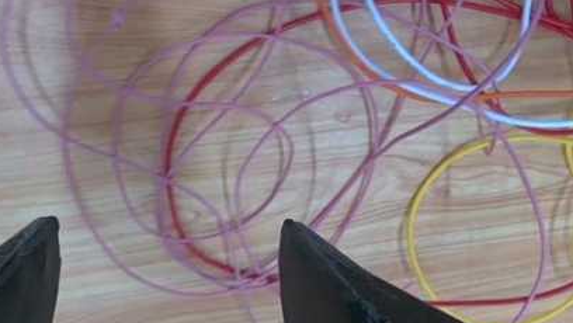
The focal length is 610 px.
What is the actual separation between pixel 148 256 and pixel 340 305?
0.131 m

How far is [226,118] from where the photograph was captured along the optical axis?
0.667ft

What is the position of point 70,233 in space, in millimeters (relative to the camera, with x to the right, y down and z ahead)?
(-76, 26, 205)

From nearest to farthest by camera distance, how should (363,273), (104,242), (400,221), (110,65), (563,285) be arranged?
1. (363,273)
2. (110,65)
3. (104,242)
4. (400,221)
5. (563,285)

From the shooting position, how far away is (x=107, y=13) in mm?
183

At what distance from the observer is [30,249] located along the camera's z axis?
112mm

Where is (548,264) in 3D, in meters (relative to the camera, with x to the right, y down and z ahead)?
(0.097, 0.039, 0.250)

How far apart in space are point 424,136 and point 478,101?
21mm

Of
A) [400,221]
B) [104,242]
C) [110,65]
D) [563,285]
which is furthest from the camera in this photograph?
[563,285]

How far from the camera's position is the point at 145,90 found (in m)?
0.194

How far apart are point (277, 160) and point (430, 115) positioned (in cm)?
5.4

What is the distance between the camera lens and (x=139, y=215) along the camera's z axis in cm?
20.9

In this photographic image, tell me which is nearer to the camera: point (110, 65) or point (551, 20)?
point (110, 65)

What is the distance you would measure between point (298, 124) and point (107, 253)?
0.268ft

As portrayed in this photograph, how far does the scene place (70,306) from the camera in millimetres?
216

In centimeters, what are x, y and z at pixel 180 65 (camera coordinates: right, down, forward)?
(-3.4, -3.1, 19.3)

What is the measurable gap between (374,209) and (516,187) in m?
0.052

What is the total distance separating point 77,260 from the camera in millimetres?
209

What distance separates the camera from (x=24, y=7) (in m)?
0.177

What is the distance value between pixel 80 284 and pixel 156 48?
91 millimetres

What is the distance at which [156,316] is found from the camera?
0.735 feet

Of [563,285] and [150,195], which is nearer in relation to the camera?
[150,195]
